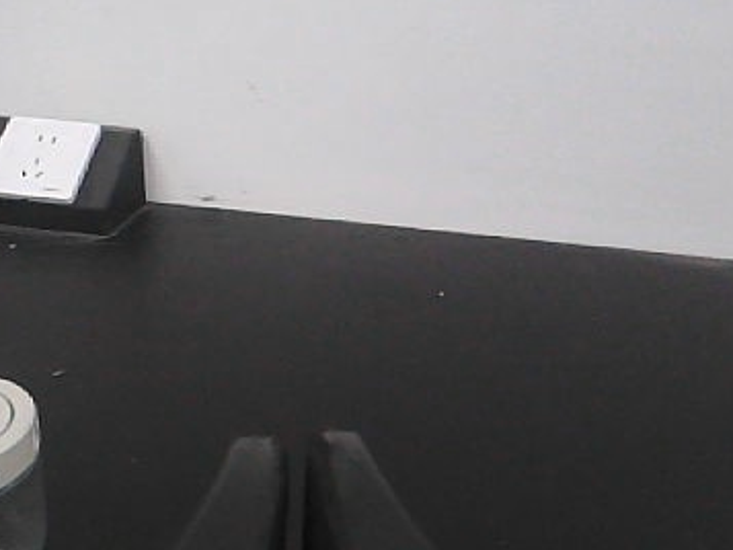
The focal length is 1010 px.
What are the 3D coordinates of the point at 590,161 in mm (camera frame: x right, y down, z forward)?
(179, -92, 832)

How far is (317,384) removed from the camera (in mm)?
626

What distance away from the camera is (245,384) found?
2.037 feet

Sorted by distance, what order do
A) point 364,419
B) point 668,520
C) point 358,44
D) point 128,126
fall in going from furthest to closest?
1. point 128,126
2. point 358,44
3. point 364,419
4. point 668,520

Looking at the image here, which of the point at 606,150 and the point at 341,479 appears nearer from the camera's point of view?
the point at 341,479

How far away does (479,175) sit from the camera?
85.0 centimetres

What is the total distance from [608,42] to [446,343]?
0.924ft

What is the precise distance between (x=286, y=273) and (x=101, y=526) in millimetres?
312

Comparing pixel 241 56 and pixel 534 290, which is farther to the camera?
pixel 241 56

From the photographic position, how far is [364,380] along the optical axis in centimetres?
63.4

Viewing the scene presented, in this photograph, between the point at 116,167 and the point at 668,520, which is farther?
the point at 116,167

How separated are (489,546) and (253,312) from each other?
273mm

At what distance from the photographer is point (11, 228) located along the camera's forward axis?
0.825m

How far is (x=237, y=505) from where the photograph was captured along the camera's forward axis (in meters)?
0.097

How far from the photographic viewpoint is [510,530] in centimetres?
51.1

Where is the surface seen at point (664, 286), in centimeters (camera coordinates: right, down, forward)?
(22.3, 0.8, 78.6)

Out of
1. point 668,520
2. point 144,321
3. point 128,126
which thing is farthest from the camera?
point 128,126

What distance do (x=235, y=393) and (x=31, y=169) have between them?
1.118ft

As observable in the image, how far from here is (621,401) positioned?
0.630 meters

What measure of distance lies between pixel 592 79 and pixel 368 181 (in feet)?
0.649

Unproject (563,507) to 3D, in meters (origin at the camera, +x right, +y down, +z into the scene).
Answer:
(0.100, 0.119, 0.531)

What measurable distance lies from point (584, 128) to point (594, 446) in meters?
0.322

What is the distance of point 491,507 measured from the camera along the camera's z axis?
0.525 metres
